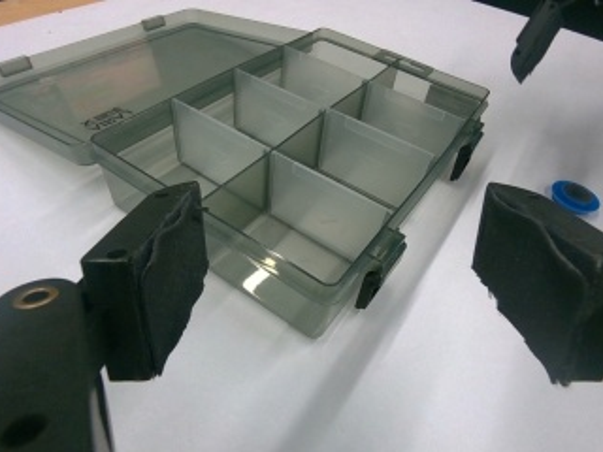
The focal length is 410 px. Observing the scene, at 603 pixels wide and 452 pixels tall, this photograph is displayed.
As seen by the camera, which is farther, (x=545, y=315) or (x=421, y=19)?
(x=421, y=19)

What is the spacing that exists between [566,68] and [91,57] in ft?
1.47

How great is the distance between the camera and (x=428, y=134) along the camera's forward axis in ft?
0.80

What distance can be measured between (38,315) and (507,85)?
0.41 metres

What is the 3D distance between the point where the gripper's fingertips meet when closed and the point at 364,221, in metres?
0.07

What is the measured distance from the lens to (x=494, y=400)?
0.16m

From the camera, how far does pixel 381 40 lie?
405mm

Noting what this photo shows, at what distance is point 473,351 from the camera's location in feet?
0.58

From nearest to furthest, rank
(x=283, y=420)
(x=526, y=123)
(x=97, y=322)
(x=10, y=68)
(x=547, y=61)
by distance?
(x=97, y=322) → (x=283, y=420) → (x=10, y=68) → (x=526, y=123) → (x=547, y=61)

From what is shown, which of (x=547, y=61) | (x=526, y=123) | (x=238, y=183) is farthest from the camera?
(x=547, y=61)

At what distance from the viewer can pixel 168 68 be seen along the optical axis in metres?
0.32

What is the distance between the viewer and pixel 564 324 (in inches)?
2.96

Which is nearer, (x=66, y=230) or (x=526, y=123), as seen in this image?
(x=66, y=230)

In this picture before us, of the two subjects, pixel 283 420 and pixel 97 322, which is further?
pixel 283 420

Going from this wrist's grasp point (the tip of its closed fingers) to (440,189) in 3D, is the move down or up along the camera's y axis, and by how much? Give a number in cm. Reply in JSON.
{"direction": "up", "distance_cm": 2.5}

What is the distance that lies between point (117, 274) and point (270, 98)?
18.6cm

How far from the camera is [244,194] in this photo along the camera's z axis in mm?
191

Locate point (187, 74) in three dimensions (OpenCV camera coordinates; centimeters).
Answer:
(-8.6, -11.5, 31.3)

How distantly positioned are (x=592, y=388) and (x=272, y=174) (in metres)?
0.17

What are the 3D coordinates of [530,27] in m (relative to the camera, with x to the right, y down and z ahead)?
(0.130, -0.113, 0.227)

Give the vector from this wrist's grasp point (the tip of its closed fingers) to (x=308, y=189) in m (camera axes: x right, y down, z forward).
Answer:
(-0.010, -0.019, 0.077)

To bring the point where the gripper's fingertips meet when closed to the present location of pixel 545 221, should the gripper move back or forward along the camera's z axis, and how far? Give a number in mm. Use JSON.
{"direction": "back", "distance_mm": 29}

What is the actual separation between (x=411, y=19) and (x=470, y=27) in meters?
0.07

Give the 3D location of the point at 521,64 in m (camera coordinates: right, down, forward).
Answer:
(0.128, -0.094, 0.234)

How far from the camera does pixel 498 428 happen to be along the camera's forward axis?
0.504ft

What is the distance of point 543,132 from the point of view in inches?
12.41

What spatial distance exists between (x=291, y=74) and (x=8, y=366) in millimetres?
253
